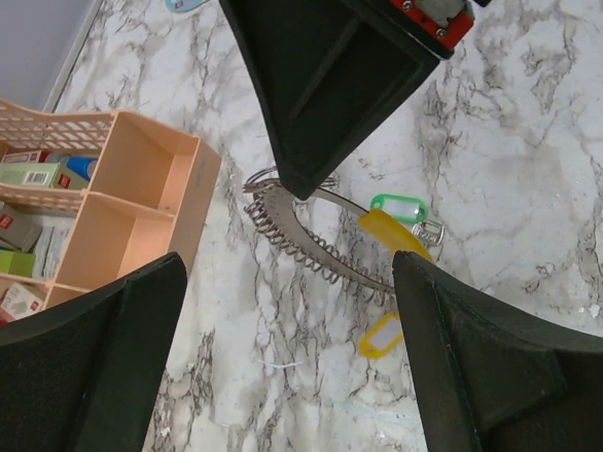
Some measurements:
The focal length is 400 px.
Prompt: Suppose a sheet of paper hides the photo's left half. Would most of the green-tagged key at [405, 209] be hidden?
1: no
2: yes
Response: 1

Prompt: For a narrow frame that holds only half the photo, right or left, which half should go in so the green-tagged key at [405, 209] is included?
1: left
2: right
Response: 2

